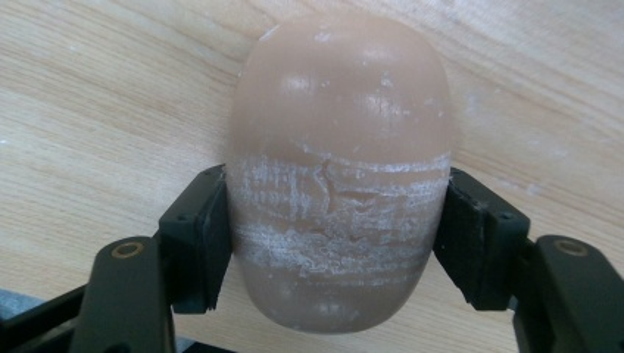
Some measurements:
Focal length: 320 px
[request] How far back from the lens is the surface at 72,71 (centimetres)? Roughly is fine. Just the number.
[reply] 9
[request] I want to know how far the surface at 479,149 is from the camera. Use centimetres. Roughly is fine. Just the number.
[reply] 10
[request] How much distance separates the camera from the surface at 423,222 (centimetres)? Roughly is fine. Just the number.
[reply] 8
